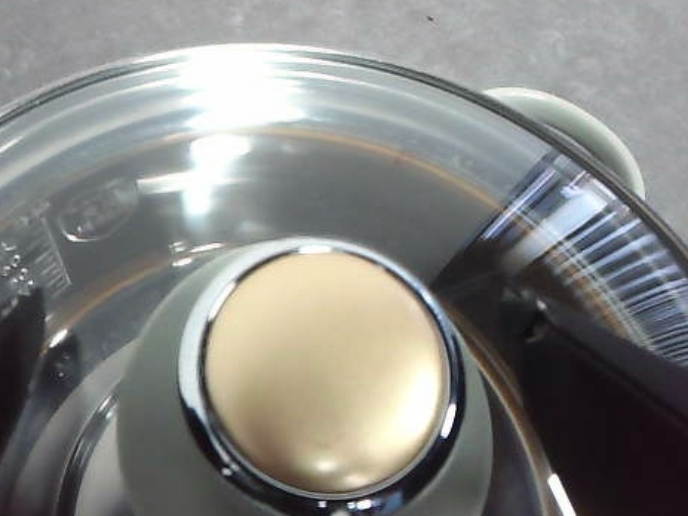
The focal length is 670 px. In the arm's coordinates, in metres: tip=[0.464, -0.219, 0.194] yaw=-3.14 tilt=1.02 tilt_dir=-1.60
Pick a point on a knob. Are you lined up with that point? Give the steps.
Knob: pixel (322, 371)
Where the gripper would land, going straight down: (273, 307)
Gap right in the image ≈ 0.007 m
Gap up in the image ≈ -0.020 m
Image right, in the arm's axes = (cos(yaw), sin(yaw)) = (cos(-3.14), sin(-3.14)) = (-1.000, -0.002)
Image up, in the arm's axes = (-sin(yaw), cos(yaw)) = (0.002, -1.000)
Move = gap right * image right + gap up * image up = 0.007 * (-1.000, -0.002) + (-0.020) * (0.002, -1.000) = (-0.007, 0.020) m
New position = tip + move = (0.464, -0.219) + (-0.007, 0.020) = (0.457, -0.199) m
Length of the move = sqrt((-0.007)^2 + 0.020^2) = 0.021 m
Lined up (within 0.02 m)? 0.021 >= 0.02, so no
